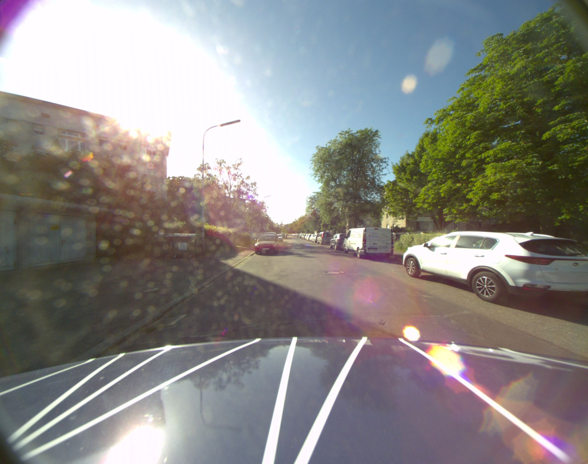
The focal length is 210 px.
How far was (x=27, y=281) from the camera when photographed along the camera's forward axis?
688cm

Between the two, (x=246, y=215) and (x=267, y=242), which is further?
(x=246, y=215)

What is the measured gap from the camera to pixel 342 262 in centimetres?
1201

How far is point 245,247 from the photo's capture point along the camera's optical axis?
2226cm

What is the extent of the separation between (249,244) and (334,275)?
2055 cm

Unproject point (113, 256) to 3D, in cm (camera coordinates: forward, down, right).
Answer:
(1147, 124, -1009)

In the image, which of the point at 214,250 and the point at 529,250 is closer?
the point at 529,250

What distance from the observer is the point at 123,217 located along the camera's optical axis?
11.9 meters

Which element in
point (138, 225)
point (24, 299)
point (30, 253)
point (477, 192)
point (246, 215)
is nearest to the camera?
point (24, 299)

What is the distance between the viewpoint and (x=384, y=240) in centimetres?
1212

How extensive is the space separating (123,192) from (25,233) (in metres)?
6.31

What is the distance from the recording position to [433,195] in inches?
417

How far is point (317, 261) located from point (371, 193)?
27.4 meters

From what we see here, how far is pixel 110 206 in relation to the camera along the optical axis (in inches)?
471

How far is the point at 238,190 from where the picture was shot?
35.7 meters

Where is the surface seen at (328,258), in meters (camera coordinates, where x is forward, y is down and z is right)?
(13.83, 1.63, 2.26)

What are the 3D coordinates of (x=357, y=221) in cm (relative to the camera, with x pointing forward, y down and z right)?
(3474, -217, 1043)

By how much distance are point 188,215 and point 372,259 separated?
159ft

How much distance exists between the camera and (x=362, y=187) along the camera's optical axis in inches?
1348

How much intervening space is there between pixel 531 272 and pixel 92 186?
1732 cm

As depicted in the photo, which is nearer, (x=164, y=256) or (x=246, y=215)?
(x=164, y=256)

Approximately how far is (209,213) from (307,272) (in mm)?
43412

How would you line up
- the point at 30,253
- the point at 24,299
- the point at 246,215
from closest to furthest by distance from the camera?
the point at 24,299
the point at 30,253
the point at 246,215
